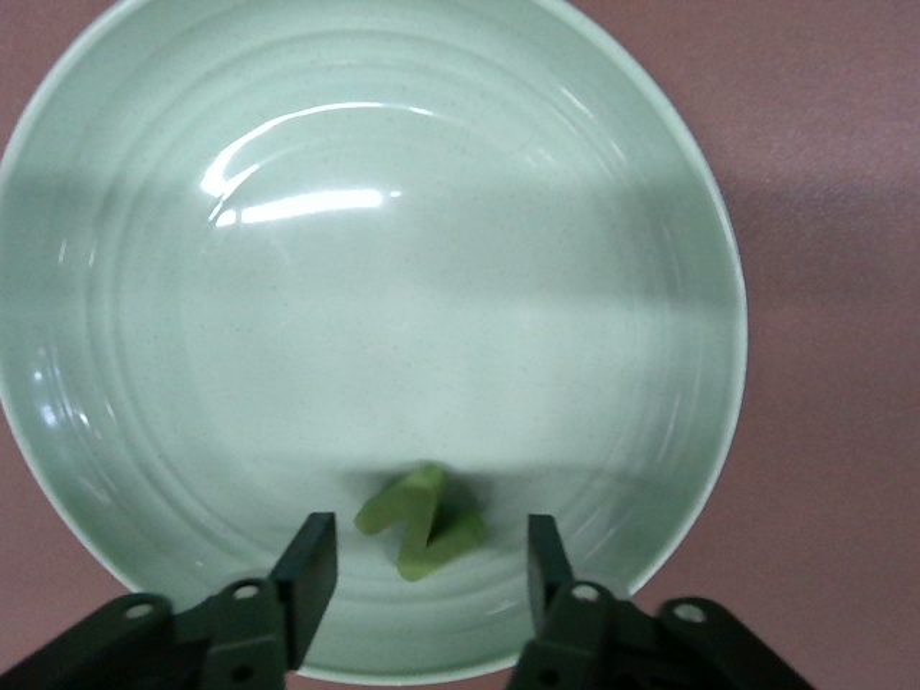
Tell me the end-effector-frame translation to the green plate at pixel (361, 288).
left by 0.020 m, then up by 0.080 m, then forward by 0.005 m
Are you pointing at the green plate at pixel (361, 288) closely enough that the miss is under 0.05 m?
no
